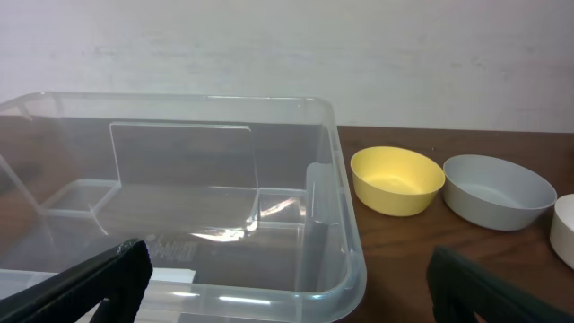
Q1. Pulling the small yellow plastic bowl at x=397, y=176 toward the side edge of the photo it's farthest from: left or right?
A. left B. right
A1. A

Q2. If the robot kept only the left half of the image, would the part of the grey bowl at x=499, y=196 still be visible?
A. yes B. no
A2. B

